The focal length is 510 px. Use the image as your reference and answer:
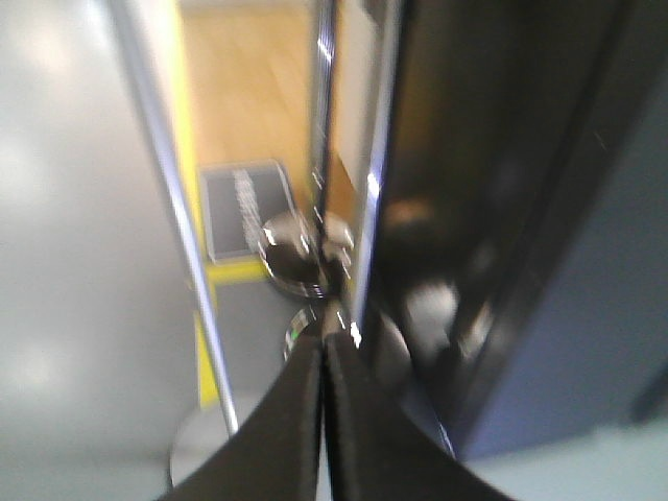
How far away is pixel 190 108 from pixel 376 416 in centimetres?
197.3

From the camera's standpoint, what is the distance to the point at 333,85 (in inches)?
41.09

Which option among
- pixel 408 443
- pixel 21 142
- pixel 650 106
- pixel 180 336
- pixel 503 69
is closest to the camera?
pixel 408 443

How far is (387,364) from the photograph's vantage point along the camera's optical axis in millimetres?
1214

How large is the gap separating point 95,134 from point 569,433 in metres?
1.682

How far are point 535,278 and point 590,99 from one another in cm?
25.8

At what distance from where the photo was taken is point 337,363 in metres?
0.102

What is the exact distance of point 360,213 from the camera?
92.6cm

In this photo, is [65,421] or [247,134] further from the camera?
[247,134]

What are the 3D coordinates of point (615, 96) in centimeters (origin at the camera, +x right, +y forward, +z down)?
(29.7, 52.9, -13.3)

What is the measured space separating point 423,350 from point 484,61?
0.660 m

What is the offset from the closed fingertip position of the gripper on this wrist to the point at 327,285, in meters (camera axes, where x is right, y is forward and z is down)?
(0.012, 1.233, 0.123)

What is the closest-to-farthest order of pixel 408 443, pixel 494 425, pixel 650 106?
pixel 408 443 → pixel 650 106 → pixel 494 425

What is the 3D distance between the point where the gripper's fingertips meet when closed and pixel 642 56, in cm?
54.9

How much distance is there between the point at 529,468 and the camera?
1.121 metres

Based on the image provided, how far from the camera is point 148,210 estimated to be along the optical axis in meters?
1.585

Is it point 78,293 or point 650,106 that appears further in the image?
point 78,293

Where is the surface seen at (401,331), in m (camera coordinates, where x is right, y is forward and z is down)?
(0.194, 1.271, 0.257)

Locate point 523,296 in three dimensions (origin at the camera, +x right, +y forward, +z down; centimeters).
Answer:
(28.6, 74.0, 10.0)

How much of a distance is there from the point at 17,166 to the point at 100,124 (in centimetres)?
30.7

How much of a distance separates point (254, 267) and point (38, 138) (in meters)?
0.955

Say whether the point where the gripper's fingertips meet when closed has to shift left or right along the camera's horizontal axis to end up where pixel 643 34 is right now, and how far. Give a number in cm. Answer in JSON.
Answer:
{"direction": "right", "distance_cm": 31.5}

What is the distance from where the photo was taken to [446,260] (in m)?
0.950

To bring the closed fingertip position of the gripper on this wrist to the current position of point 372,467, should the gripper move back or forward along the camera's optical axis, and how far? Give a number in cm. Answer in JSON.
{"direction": "back", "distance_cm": 5.6}

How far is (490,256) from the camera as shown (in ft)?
2.618

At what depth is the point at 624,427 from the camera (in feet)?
3.799

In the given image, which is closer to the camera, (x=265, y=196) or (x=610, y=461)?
(x=610, y=461)
